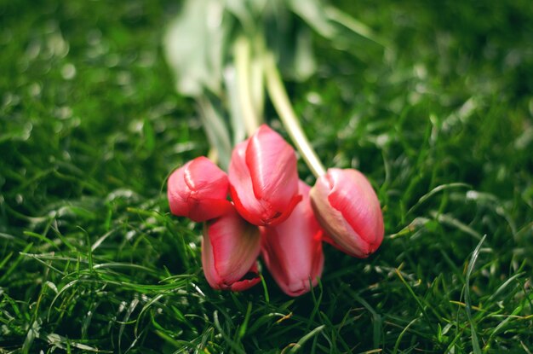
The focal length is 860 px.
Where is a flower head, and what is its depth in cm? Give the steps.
Location: (264, 178)
Edge pixels: (261, 125), (266, 224)
Size in the image = sqrt((266 - 261)^2 + (224 - 125)^2) = 99 px
Actual size ≈ 5.3 cm
Depth = focal length * actual size / size in the image = 860 * 5.3 / 99 = 46.0 cm
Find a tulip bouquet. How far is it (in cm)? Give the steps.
Location: (273, 215)
Edge pixels: (169, 201), (382, 229)
Size in the image = sqrt((382 - 169)^2 + (229 - 201)^2) = 215 px
Actual size ≈ 11.6 cm
Depth = focal length * actual size / size in the image = 860 * 11.6 / 215 = 46.4 cm
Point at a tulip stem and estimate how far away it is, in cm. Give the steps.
Location: (289, 116)
Edge pixels: (265, 55), (318, 177)
Size in the image = sqrt((318 - 265)^2 + (177 - 55)^2) = 133 px
Actual size ≈ 9.0 cm
Depth = focal length * actual size / size in the image = 860 * 9.0 / 133 = 58.2 cm
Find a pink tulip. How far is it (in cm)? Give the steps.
Location: (295, 249)
Edge pixels: (290, 295), (300, 181)
Size in the image = sqrt((300 - 290)^2 + (295 - 181)^2) = 114 px
Actual size ≈ 6.3 cm
Depth = focal length * actual size / size in the image = 860 * 6.3 / 114 = 47.5 cm
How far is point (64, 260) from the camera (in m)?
0.499
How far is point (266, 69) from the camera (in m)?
0.647
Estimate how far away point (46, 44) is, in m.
0.754
